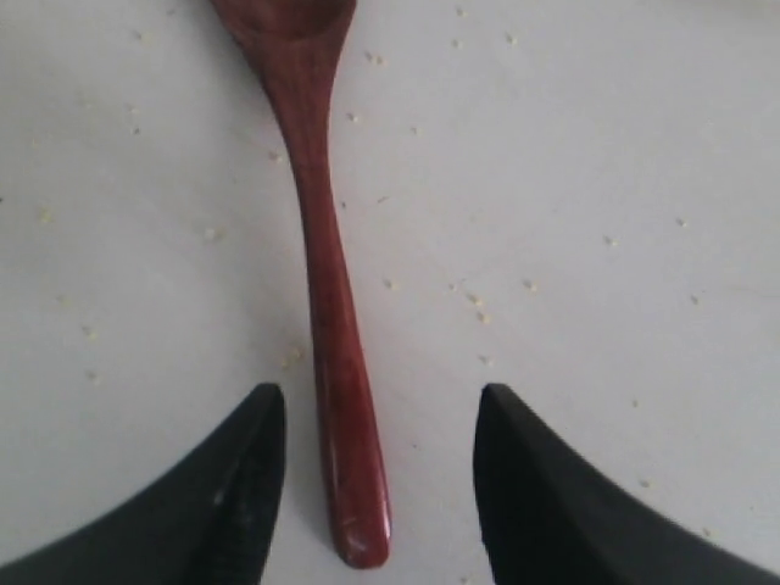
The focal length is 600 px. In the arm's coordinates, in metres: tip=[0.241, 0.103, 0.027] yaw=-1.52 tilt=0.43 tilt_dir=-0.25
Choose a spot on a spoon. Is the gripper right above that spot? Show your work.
Spoon: at (290, 39)
Going straight down, the gripper lands at: (365, 398)
Error right in the image ~ -0.021 m
Error up in the image ~ 0.092 m
Image right, in the arm's axes = (cos(yaw), sin(yaw)) = (cos(-1.52), sin(-1.52)) = (0.051, -0.999)
Image up, in the arm's axes = (-sin(yaw), cos(yaw)) = (0.999, 0.051)
Move = error right * image right + error up * image up = -0.021 * (0.051, -0.999) + 0.092 * (0.999, 0.051) = (0.091, 0.026) m
New position = tip + move = (0.241, 0.103) + (0.091, 0.026) = (0.332, 0.129) m
Distance to move = sqrt(0.091**2 + 0.026**2) = 0.095 m
Lined up (within 0.02 m)? 0.095 >= 0.02, so no
